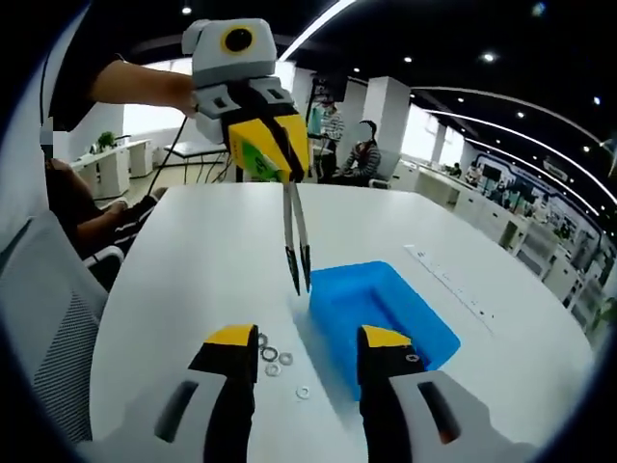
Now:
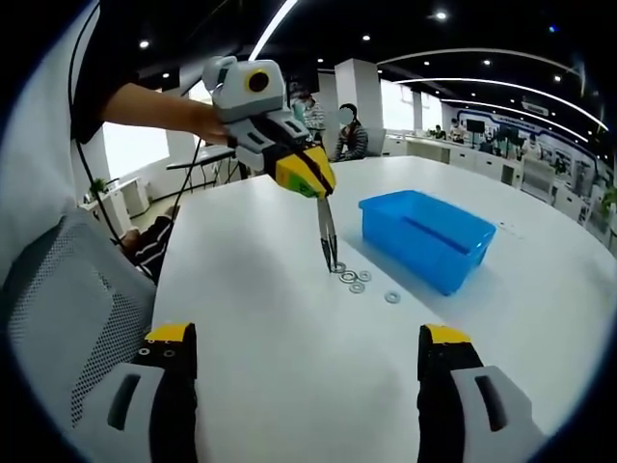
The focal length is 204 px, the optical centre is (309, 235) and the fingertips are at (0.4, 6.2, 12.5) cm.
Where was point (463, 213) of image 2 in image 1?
[430, 313]
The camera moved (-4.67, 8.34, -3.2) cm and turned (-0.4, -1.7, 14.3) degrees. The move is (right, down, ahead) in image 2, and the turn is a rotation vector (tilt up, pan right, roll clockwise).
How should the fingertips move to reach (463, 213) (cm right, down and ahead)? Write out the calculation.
Same point in image 1: (430, 313)
Lens distortion: too large to triangulate
Depth ≈ 22.5 cm
Right of the camera ≈ 21.5 cm
Down from the camera ≈ -3.1 cm
From the fingertips = (right, down, depth) - fingertips = (21.5, -3.1, 22.5) - (0.4, 6.2, 12.5) = (21.1, -9.3, 10.0) cm
Between the fingers? no
